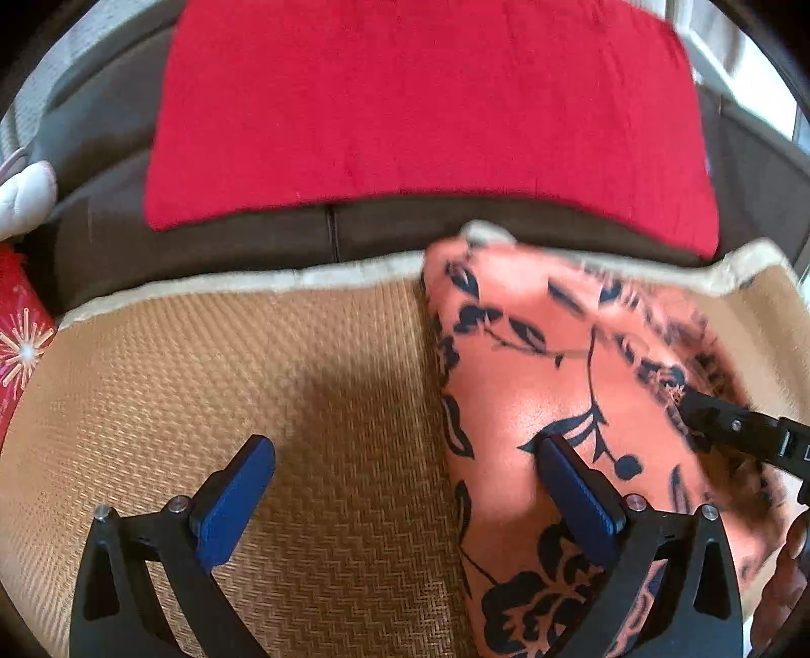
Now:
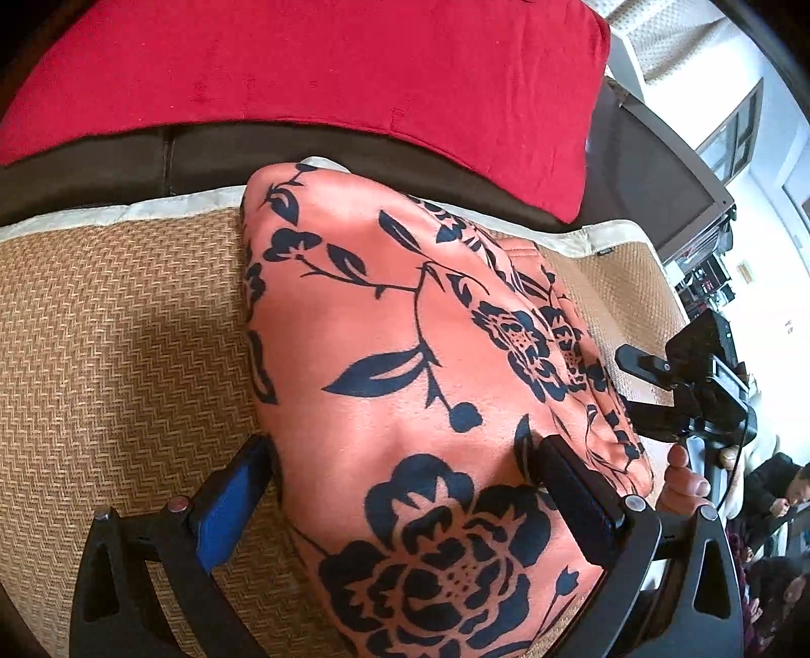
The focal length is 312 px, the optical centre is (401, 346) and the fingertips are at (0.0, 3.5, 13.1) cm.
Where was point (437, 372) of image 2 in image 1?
[605, 431]
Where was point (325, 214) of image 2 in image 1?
[501, 287]
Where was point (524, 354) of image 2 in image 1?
[679, 408]
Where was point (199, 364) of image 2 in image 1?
[389, 418]
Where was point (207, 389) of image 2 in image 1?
[396, 440]
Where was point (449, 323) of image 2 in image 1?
[616, 384]
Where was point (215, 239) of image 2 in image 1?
[397, 307]
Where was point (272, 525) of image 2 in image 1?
[442, 562]
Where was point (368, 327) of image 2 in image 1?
[551, 393]
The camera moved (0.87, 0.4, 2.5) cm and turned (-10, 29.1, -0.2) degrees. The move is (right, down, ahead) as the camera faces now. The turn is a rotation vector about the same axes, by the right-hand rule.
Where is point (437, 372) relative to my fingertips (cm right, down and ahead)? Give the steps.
Same point in image 1: (605, 431)
Lens distortion: too large to triangulate
Depth ≈ 11.8 cm
Right of the camera = (x − centre x) × depth ÷ focal length = (437 − 401) × 11.8 ÷ 312 = 1.4 cm
Down from the camera = (y − centre y) × depth ÷ focal length = (372 − 346) × 11.8 ÷ 312 = 1.0 cm
From the fingertips = (right, down, depth) − fingertips = (1.4, 1.0, 11.8) − (0.0, 3.5, 13.1) = (1.4, -2.5, -1.3) cm
Between the fingers? no
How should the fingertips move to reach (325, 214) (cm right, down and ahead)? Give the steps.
Same point in image 1: (501, 287)
Lens distortion: too large to triangulate
Depth ≈ 14.3 cm
Right of the camera ≈ -3.8 cm
Down from the camera ≈ -6.6 cm
From the fingertips = (right, down, depth) − fingertips = (-3.8, -6.6, 14.3) − (0.0, 3.5, 13.1) = (-3.8, -10.1, 1.2) cm
Between the fingers? no
